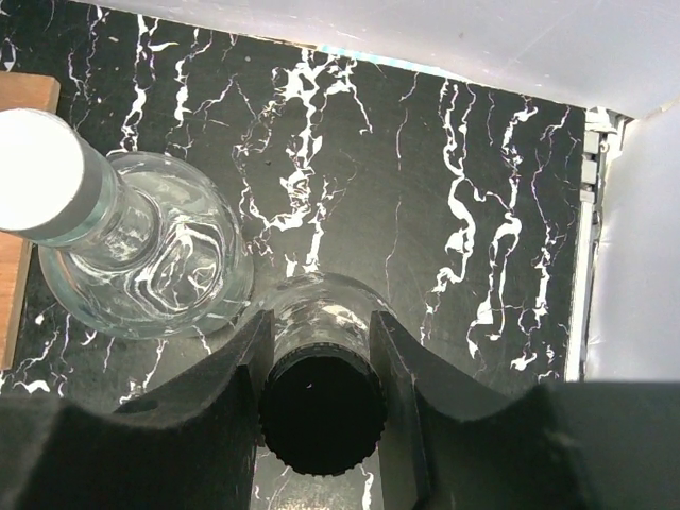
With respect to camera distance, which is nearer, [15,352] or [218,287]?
[218,287]

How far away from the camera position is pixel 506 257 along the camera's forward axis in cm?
38.3

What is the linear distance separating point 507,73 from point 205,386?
0.400 m

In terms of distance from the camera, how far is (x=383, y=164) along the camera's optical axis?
0.383 meters

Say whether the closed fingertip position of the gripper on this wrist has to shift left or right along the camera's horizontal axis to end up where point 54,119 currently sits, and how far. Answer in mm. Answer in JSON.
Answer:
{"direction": "left", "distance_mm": 70}

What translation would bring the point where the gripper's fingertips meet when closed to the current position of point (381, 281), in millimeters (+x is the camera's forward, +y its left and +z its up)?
(218, -38, 0)

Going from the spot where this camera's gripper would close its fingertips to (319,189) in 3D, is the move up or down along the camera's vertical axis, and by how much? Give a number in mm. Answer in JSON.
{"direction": "up", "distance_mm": 73}

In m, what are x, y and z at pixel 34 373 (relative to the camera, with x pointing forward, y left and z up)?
(0.326, 0.222, -0.086)

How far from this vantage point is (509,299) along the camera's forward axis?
377mm

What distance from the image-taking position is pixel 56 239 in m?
0.127

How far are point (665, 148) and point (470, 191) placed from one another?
16.1 centimetres

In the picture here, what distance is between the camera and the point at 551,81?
1.303 ft

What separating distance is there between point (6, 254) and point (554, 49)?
0.438 m

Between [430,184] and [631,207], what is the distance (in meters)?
0.181

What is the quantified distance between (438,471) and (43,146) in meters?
0.119

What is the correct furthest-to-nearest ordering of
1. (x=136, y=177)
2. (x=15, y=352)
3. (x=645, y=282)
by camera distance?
(x=645, y=282), (x=15, y=352), (x=136, y=177)

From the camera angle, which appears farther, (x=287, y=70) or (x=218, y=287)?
(x=287, y=70)

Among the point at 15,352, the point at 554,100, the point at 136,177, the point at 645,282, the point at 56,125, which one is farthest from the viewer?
the point at 554,100

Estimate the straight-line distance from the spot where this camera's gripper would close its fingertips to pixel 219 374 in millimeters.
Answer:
63

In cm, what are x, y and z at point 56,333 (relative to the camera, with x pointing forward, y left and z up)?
(33.2, 20.9, -5.8)

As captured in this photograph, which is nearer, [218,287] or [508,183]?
[218,287]

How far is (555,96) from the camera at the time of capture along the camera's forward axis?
40.9cm

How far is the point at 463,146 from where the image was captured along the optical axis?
394 mm

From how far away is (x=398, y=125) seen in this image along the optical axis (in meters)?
0.390

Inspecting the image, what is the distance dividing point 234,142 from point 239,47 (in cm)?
8.5

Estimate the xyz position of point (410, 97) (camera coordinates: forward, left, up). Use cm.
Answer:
(39.5, -6.0, 13.5)

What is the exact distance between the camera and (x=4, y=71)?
346mm
